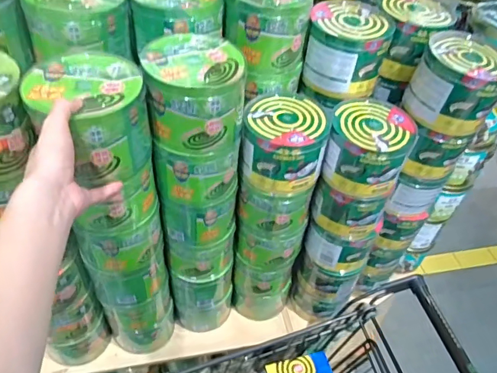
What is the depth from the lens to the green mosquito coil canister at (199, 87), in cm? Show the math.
Opposite edges: (193, 35), (193, 154)
Actual span parallel to the image plane ≈ 16.4 cm
Span in the image = 154 − 35 = 119 px
Focal length ≈ 430 px
Depth = focal length × actual span ÷ span in the image = 430 × 16.4 ÷ 119 = 59.3 cm
